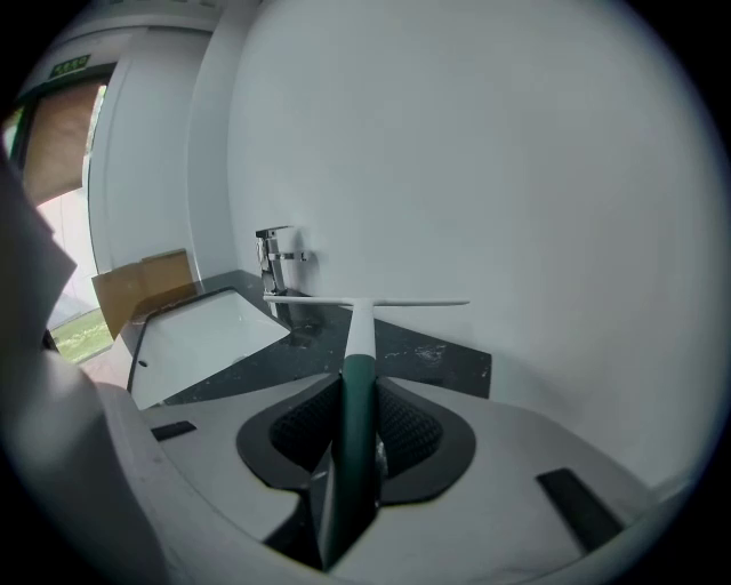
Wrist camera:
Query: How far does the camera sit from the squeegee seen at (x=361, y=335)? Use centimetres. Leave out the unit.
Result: 11.5
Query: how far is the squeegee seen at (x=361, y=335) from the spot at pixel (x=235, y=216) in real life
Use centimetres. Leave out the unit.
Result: 85.6
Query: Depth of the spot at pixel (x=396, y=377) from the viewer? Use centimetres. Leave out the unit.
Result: 18.8
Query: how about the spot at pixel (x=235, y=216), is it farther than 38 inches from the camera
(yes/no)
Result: no
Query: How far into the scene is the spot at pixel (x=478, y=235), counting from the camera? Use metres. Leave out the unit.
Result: 0.188
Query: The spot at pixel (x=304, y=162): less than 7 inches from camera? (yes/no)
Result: no
